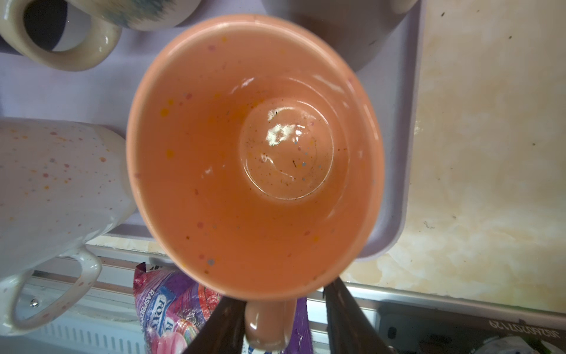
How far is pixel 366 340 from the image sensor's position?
0.058 metres

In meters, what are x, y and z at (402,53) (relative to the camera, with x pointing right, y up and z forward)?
(0.077, 0.072, 0.132)

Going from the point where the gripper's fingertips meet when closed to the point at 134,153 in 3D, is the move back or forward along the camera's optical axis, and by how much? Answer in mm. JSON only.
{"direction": "back", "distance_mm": 25}

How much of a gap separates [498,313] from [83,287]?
0.315 metres

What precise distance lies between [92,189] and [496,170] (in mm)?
276

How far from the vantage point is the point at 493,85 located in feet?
0.425

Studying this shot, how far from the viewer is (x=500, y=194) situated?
13.9 centimetres

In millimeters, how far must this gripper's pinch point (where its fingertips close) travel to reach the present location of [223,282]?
34

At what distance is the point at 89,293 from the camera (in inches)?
8.86

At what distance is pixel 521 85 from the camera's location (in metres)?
0.127

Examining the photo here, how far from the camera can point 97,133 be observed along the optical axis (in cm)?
15.2

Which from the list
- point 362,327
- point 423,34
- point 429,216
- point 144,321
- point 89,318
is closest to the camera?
point 362,327

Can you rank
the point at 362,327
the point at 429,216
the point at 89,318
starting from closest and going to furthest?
the point at 362,327 → the point at 429,216 → the point at 89,318

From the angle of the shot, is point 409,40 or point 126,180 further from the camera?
point 126,180

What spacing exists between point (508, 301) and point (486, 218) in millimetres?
64

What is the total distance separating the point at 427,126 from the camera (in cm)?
14.0

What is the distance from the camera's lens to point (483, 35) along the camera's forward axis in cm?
12.6

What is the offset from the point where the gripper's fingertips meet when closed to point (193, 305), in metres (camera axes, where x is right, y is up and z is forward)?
(-0.076, -0.056, 0.071)

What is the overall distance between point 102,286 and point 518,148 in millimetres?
395

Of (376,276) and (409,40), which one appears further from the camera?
(376,276)

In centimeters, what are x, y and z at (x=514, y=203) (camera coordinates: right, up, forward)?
(15.9, -2.2, 13.8)

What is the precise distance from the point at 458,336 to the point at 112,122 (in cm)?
33.0

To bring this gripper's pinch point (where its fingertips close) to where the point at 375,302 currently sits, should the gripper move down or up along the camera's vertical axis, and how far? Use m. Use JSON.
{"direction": "down", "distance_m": 0.056}

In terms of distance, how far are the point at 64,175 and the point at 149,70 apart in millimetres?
109

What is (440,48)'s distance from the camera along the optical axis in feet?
0.430

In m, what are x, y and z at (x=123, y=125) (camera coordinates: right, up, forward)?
(-0.147, 0.037, 0.179)

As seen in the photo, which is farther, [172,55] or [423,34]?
[423,34]
